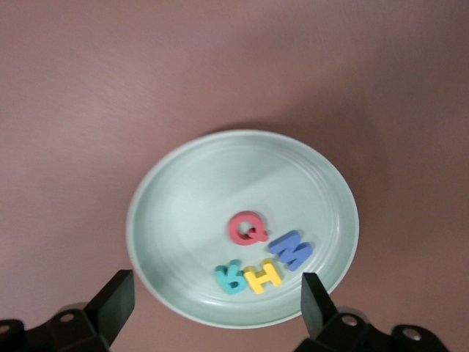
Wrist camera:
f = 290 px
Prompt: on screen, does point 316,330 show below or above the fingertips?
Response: In the photo, point 316,330 is below the fingertips.

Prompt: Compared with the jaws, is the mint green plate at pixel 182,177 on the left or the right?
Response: Left, judging by the image.

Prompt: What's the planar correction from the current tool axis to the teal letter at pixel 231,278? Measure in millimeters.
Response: Move the gripper 5 millimeters right and 46 millimeters down.

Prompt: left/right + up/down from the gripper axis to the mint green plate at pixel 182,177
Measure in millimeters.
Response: It's 37 millimeters left and 56 millimeters up.

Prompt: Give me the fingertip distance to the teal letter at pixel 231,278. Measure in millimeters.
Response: The teal letter at pixel 231,278 is 122 millimeters away.

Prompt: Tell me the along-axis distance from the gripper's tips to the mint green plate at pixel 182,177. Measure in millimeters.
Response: Approx. 89 millimeters.

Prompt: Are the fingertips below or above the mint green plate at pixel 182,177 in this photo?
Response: The fingertips appear below the mint green plate at pixel 182,177 in the photo.

